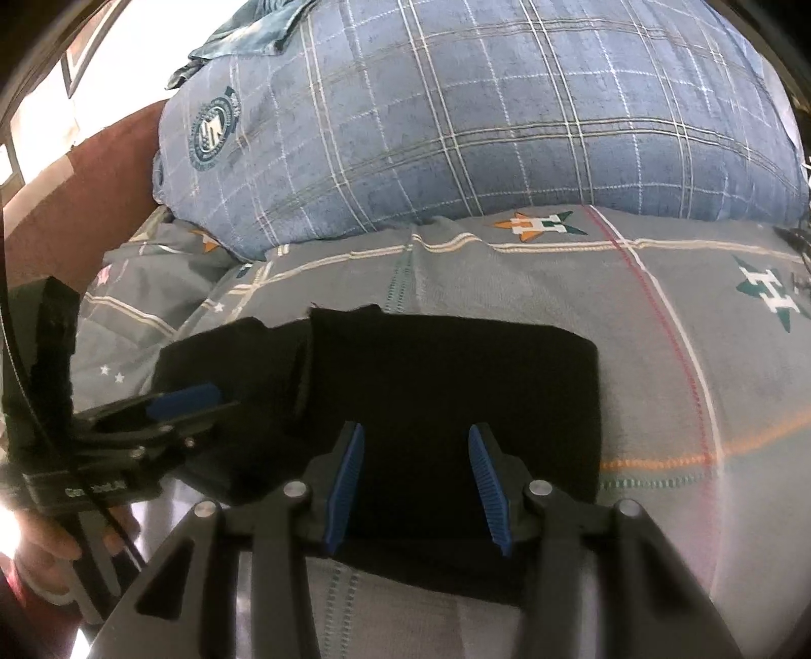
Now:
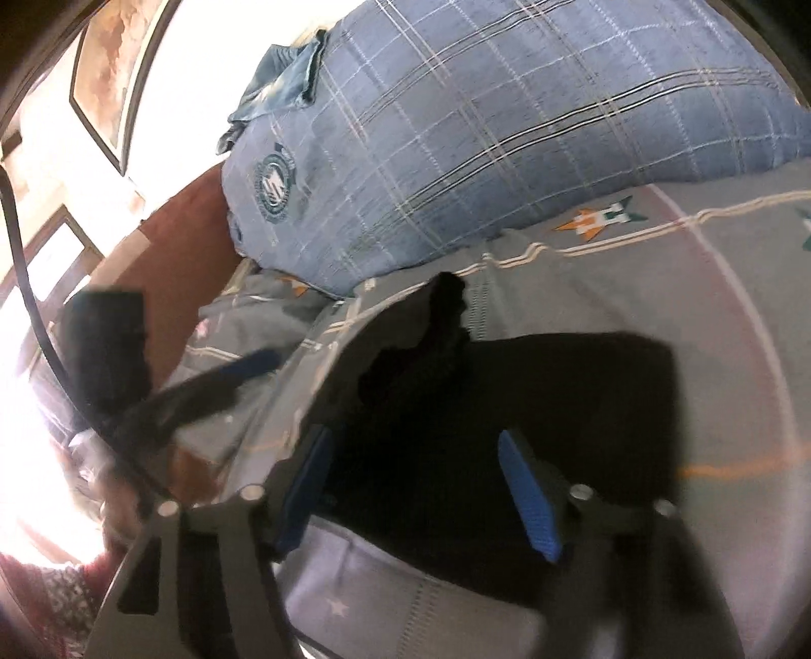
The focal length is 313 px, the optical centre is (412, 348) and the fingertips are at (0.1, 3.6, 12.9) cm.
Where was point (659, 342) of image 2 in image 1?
[587, 342]
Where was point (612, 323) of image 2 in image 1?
[540, 318]
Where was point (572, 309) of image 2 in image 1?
[498, 299]
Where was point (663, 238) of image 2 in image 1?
[599, 252]
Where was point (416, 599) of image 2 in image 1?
[331, 594]
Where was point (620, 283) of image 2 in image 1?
[551, 284]
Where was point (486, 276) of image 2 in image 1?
[411, 257]
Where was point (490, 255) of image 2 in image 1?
[420, 238]
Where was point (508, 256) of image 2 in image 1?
[436, 242]
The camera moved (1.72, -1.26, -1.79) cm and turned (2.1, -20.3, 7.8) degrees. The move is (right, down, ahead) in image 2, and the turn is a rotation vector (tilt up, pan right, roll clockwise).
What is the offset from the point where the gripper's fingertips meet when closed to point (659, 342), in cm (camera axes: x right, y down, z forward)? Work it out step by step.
In image 1: (587, 342)
Lens distortion: too large to triangulate
Depth ≈ 13.7 cm
Right of the camera ≈ 14.0 cm
Down from the camera ≈ -0.3 cm
Offset = (right, down, depth) - fingertips = (14.0, -0.3, 13.7) - (0.1, 3.6, 12.9) = (13.9, -3.9, 0.8) cm
Is that point where the fingertips would close? no
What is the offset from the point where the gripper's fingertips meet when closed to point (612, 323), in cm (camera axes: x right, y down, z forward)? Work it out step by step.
In image 1: (540, 318)
Lens distortion: too large to triangulate
Depth ≈ 16.8 cm
Right of the camera ≈ 12.6 cm
Down from the camera ≈ -1.6 cm
Offset = (right, down, depth) - fingertips = (12.6, -1.6, 16.8) - (0.1, 3.6, 12.9) = (12.5, -5.2, 3.9) cm
Is that point where the fingertips would close? no
